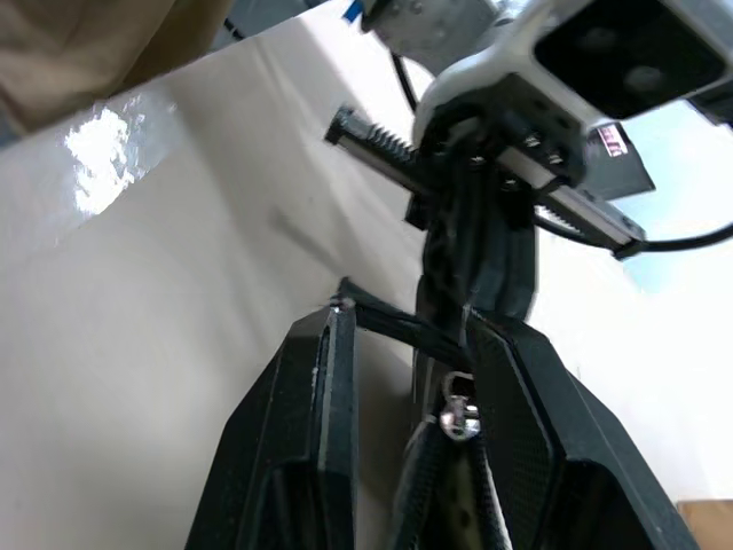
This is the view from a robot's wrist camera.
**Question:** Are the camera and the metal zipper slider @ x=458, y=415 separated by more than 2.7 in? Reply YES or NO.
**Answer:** YES

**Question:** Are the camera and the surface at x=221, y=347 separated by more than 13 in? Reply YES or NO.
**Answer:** NO

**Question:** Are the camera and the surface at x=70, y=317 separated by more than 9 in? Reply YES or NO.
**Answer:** NO

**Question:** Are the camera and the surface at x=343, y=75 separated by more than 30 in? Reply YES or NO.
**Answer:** NO

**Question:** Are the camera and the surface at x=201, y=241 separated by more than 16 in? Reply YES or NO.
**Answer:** NO

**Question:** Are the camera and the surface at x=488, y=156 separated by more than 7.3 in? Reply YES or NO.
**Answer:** NO

